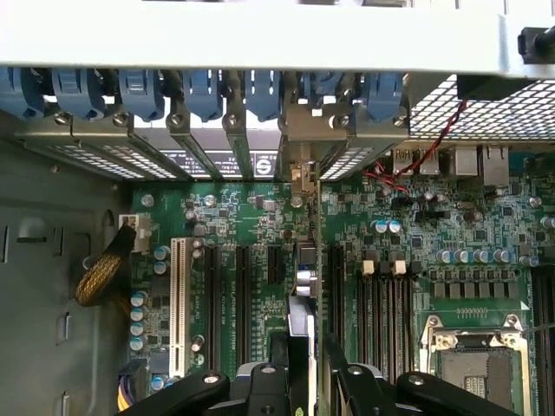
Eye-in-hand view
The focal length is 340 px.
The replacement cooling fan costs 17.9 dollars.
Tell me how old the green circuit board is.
I can't tell the circuit board's age from the photo.
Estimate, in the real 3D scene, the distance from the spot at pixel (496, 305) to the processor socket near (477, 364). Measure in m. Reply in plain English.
It's about 0.042 m.
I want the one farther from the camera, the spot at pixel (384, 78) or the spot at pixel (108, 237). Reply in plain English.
Looks like the spot at pixel (108, 237).
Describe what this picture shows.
A black gripper reaches into an open computer case with green circuit boards, expansion and memory slots, a processor socket, and a row of blue latches along the top.
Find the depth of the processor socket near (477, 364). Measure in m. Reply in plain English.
It's about 0.228 m away.
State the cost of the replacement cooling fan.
17.9 dollars
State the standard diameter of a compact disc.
A standard compact disc is 12 centimetres in diameter.
